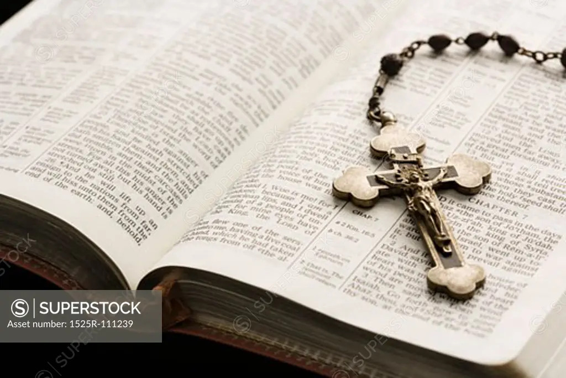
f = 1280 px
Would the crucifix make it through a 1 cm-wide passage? no
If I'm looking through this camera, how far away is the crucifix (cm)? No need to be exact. about 27 cm
